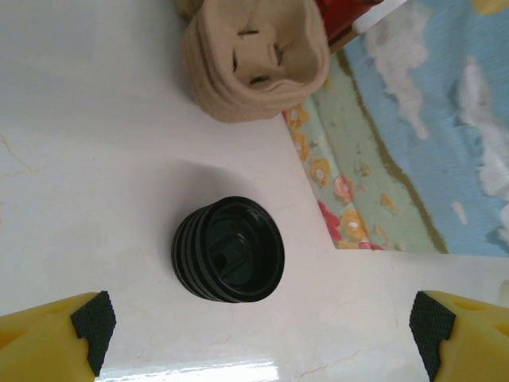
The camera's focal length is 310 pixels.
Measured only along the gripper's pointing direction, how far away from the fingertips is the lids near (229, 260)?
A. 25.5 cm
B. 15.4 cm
B.
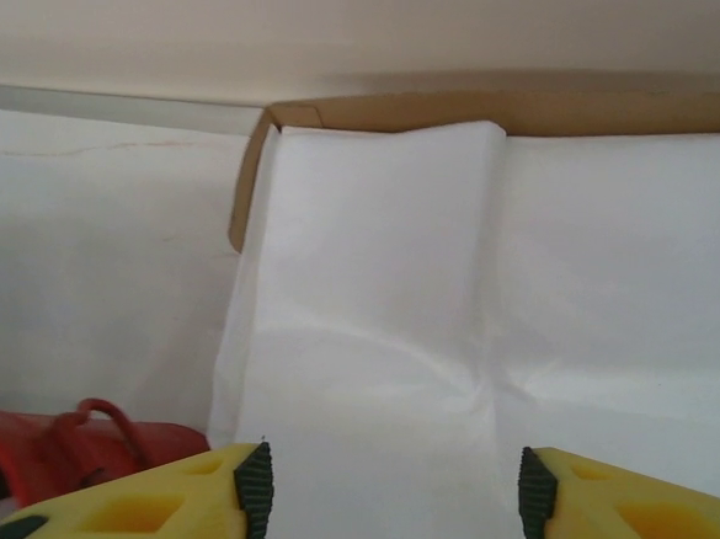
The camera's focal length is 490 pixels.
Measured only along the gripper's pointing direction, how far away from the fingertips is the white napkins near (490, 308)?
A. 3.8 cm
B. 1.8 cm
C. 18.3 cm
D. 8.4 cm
D.
